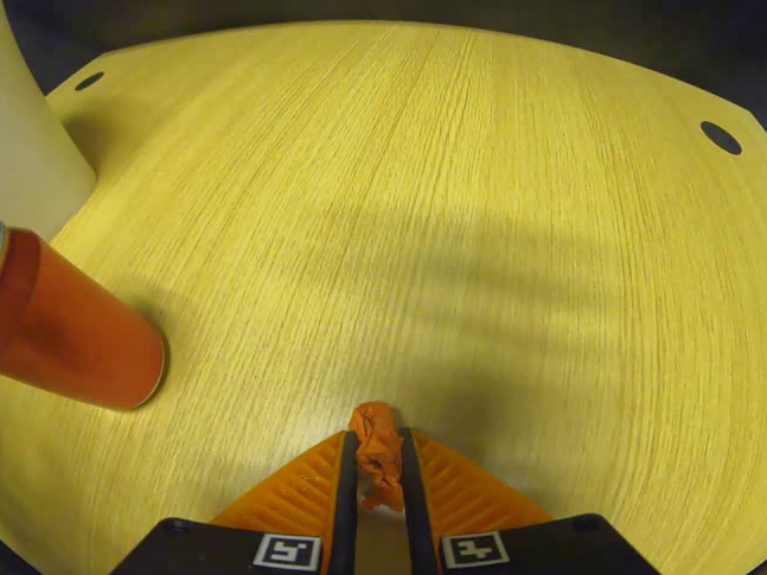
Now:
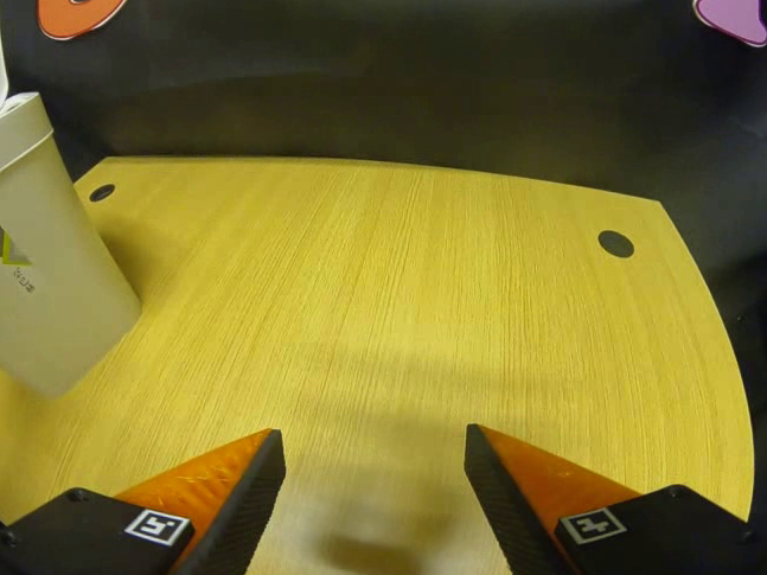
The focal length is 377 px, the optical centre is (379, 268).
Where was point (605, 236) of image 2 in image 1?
[707, 127]
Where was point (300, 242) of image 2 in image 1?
[313, 92]
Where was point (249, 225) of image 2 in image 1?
[248, 82]
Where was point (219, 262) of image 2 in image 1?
[202, 123]
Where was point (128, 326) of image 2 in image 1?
[76, 213]
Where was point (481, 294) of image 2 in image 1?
[576, 159]
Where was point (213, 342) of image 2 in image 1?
[173, 219]
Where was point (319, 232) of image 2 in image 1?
[341, 82]
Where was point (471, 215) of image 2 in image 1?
[545, 74]
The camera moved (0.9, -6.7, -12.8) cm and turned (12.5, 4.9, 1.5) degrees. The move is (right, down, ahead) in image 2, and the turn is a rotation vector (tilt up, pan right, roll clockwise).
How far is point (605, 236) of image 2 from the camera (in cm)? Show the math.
Match in image 1: (707, 127)
Lens distortion: too large to triangulate
Estimated depth ≈ 43.9 cm
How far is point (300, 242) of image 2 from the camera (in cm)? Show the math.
Match in image 1: (313, 92)
Lens distortion: too large to triangulate
Estimated depth ≈ 43.6 cm
